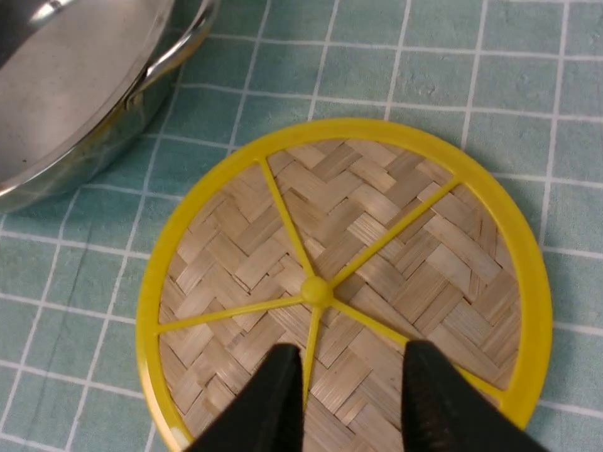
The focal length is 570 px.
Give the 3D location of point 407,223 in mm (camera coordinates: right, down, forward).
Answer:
(54, -1, 284)

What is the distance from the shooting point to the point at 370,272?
0.919 ft

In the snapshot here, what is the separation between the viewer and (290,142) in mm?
317

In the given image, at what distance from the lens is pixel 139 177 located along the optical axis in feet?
1.14

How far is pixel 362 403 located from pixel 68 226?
20.5 cm

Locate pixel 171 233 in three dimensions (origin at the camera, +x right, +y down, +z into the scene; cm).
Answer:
(-7.1, 0.4, 31.5)

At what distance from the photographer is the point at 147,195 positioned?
34.2 centimetres

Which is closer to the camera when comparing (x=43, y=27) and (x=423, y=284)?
(x=423, y=284)

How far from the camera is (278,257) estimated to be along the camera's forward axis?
0.29 m

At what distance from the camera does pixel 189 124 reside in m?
0.35

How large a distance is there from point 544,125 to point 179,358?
228 millimetres

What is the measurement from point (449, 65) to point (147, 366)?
0.23m

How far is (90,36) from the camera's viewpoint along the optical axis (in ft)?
1.27

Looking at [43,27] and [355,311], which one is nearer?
[355,311]

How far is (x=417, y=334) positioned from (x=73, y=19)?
310 mm

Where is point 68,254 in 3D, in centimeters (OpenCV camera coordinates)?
(-13.7, 1.7, 34.1)

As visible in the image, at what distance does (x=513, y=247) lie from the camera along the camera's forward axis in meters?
0.27

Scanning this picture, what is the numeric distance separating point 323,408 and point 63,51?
369 millimetres

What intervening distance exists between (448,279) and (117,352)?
183mm

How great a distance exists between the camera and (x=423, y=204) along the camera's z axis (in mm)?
286
